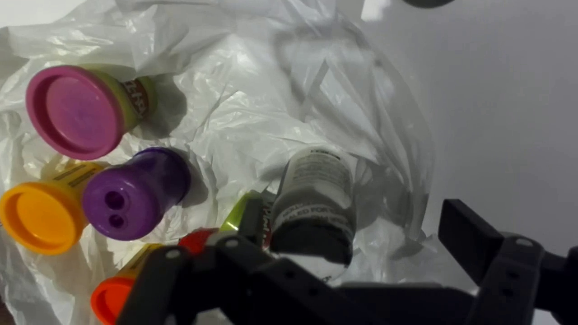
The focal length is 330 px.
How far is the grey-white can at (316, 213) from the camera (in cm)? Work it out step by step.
Actual size: about 4.1 cm
Edge pixels: (272, 212), (354, 214)
Size in pixels = sqrt((354 - 272)^2 + (214 - 212)^2) = 82 px
Distance = focal length * actual size / size in pixels = 330 * 4.1 / 82 = 16.5 cm
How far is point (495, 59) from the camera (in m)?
0.189
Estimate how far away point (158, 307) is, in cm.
8.5
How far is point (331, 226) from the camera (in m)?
0.151
